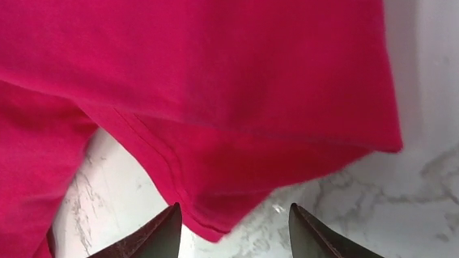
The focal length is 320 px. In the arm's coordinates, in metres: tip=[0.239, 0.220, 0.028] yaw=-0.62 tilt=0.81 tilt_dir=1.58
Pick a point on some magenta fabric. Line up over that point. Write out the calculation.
Magenta fabric: pixel (246, 85)
Spot straight below the gripper: (245, 208)
Gap right in the picture ≈ 0.013 m
Gap up in the picture ≈ 0.058 m
Picture right, in the arm's axes = (cos(yaw), sin(yaw)) = (cos(-0.62), sin(-0.62)) = (0.814, -0.581)
Picture up, in the arm's axes = (-sin(yaw), cos(yaw)) = (0.581, 0.814)
Move = gap right × picture right + gap up × picture up = 0.013 × (0.814, -0.581) + 0.058 × (0.581, 0.814) = (0.044, 0.040) m
Target = tip + move = (0.239, 0.220) + (0.044, 0.040) = (0.283, 0.260) m
Length of the move = √(0.044² + 0.040²) = 0.059 m
Already lined up (within 0.02 m)? 0.059 ≥ 0.02, so no
